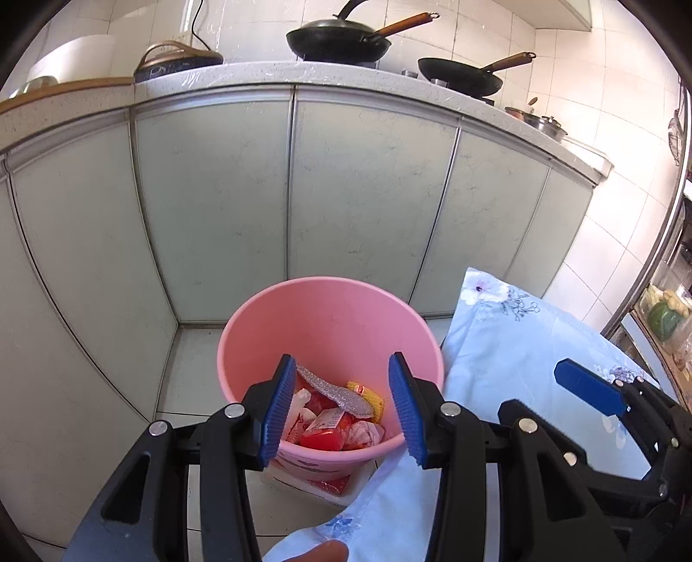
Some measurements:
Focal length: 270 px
Which is the more faraway one, the flat packet seen at column 329, row 486 or the red box seen at column 325, row 432? Answer in JSON.
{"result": "flat packet"}
need distance pixel column 210, row 96 to the pink bucket seen at column 329, row 320
[mm] Answer in JSON.
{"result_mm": 517}
Tell me the distance from the camera to the silver foil wrapper seen at column 335, row 389. [mm] Answer in JSON.
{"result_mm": 371}
What distance separates the pink bucket seen at column 329, row 320 from the camera? [mm] Answer in JSON.
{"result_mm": 371}
What is the depth value of pixel column 393, row 176? [mm] Answer in JSON.
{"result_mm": 593}
is pixel column 386, row 268 more distant from the lens than pixel column 273, row 343
Answer in JSON.
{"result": true}
Tell me how far into the scene pixel column 210, row 96 sits, measured from the camera. [mm] Answer in JSON.
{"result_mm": 390}
